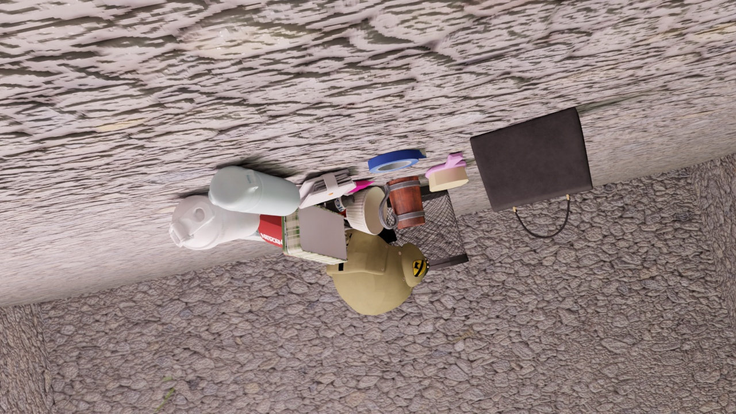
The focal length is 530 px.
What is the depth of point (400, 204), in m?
1.195
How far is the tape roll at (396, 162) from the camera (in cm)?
93.7
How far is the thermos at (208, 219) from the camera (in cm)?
97.1
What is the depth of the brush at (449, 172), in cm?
113.6
